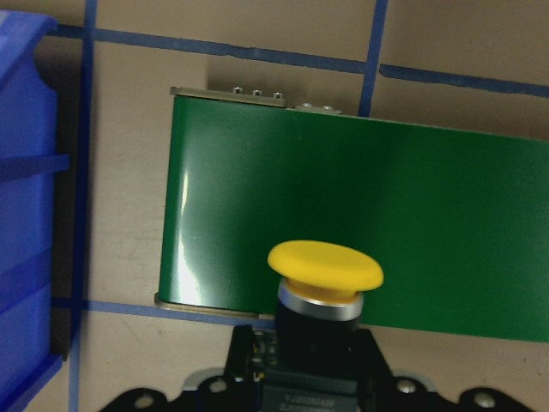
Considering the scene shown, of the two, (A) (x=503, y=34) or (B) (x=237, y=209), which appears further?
(A) (x=503, y=34)

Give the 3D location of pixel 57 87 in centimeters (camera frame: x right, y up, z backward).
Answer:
(-18.6, 10.2, -33.7)

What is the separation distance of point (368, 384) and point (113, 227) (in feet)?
0.97

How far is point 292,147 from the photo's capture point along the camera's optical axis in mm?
278

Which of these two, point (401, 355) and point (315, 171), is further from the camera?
point (401, 355)

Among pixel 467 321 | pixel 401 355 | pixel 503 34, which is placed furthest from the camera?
pixel 401 355

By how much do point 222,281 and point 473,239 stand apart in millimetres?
186

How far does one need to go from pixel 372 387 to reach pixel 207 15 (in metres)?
0.31

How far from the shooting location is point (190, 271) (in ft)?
0.96

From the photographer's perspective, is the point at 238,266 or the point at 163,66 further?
the point at 163,66

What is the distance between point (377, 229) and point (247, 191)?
0.321ft

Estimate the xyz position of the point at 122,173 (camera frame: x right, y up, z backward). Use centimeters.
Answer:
(-13.6, 3.0, -35.0)

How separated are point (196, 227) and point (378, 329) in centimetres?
20.7

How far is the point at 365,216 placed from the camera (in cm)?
28.6

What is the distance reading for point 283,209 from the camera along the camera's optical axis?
0.935 ft

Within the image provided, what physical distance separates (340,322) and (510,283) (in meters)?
0.21

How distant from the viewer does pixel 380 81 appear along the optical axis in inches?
13.24

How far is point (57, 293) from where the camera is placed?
371mm

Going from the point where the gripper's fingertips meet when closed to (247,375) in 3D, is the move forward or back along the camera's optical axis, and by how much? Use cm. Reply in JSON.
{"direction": "back", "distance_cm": 3.5}

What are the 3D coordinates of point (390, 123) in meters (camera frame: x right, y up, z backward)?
(0.079, 0.059, -0.277)

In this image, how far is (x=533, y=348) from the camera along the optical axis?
0.38 metres

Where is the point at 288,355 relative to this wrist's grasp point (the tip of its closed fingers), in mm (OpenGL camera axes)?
(-8, 4, 18)

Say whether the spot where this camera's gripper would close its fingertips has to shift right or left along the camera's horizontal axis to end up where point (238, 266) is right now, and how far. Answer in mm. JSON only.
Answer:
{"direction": "left", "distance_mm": 40}

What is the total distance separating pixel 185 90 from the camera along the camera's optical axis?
0.895 feet

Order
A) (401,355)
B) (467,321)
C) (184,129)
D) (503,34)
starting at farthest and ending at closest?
(401,355), (503,34), (467,321), (184,129)

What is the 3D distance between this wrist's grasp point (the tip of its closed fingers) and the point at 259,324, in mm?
226

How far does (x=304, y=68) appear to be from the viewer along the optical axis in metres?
0.33
